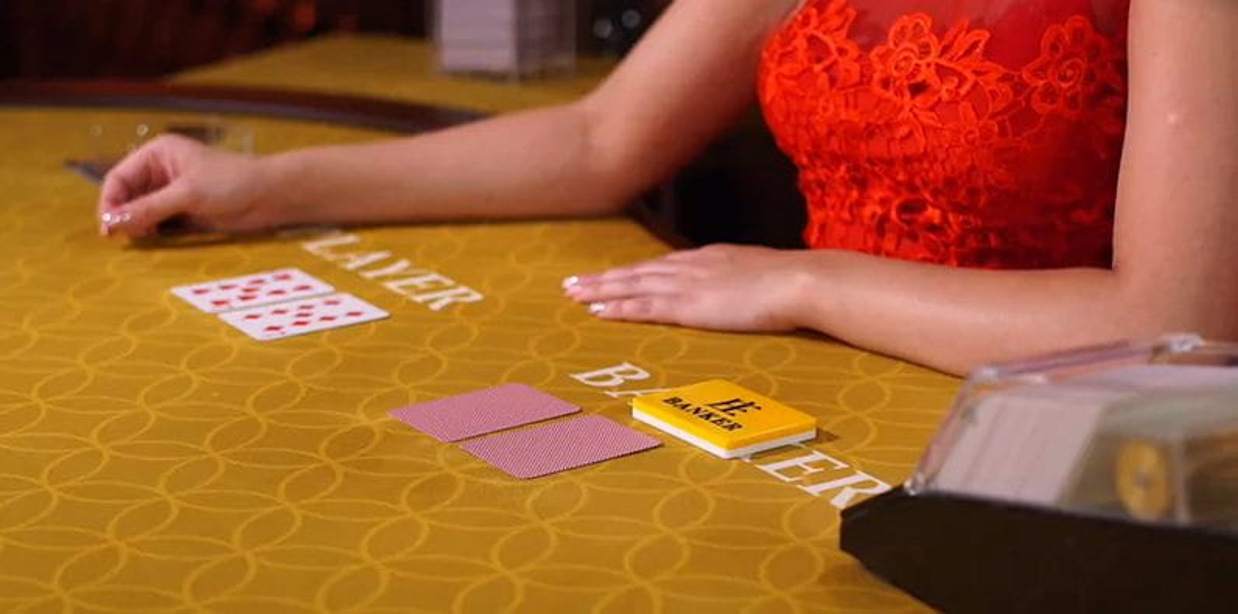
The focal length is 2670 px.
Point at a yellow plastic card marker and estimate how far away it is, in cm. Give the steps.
Pixel: (723, 418)
Opposite edges: (632, 406), (815, 431)
Apparent size = √((815 - 632)² + (431 - 406)²) = 185 px
Physical size ≈ 9.6 cm
Depth = focal length × physical size / apparent size = 2670 × 9.6 / 185 = 138.6 cm
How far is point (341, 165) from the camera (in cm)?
180.0
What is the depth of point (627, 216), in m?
1.845
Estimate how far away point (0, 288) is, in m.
1.637
